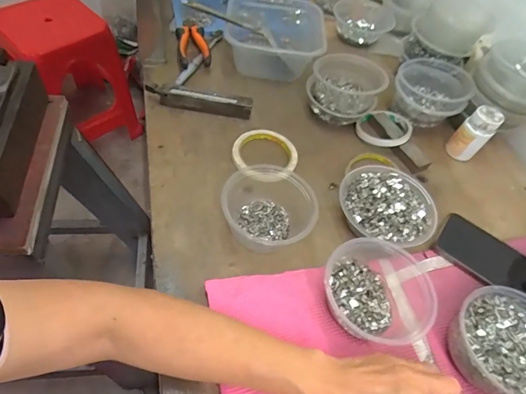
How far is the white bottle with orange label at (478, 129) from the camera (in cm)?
58.0
